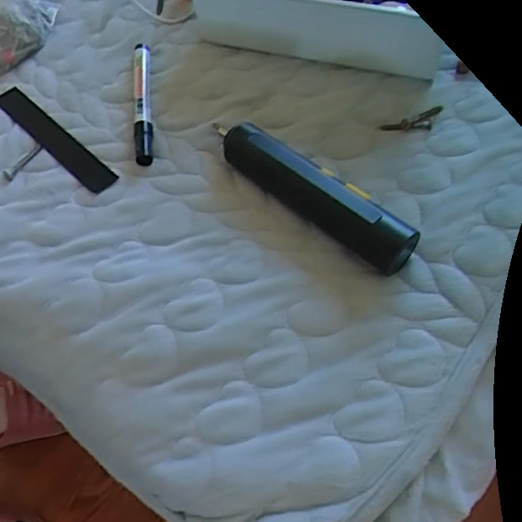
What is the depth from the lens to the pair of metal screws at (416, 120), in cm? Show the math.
Edge pixels: (379, 128), (443, 107)
Physical size parallel to the image plane ≈ 5.4 cm
Size in pixels = √((443 − 379)² + (128 − 107)²) = 67 px
Focal length ≈ 530 px
Depth = focal length × physical size ÷ size in pixels = 530 × 5.4 ÷ 67 = 42.7 cm
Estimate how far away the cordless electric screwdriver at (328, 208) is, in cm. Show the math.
Edge pixels: (214, 123), (409, 260)
Physical size parallel to the image plane ≈ 17.1 cm
Size in pixels = √((409 − 214)² + (260 − 123)²) = 238 px
Depth = focal length × physical size ÷ size in pixels = 530 × 17.1 ÷ 238 = 38.1 cm
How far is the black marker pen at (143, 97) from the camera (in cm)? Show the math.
Edge pixels: (143, 44), (143, 166)
Physical size parallel to the image plane ≈ 10.5 cm
Size in pixels = 166 − 44 = 122 px
Depth = focal length × physical size ÷ size in pixels = 530 × 10.5 ÷ 122 = 45.6 cm
